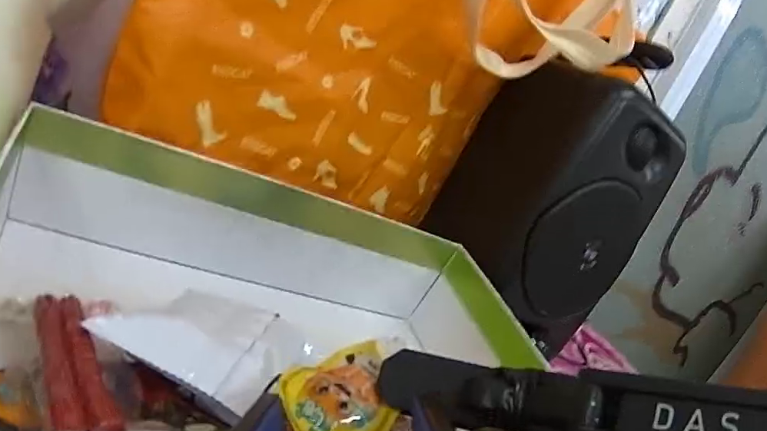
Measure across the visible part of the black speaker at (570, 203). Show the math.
Physical span ~ 15.9 cm
Edge pixels: (468, 142), (637, 243)
Span in pixels = sqrt((637 - 468)**2 + (243 - 142)**2) = 197 px
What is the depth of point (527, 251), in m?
0.39
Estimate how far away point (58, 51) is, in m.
0.31
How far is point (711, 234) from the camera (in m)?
0.81
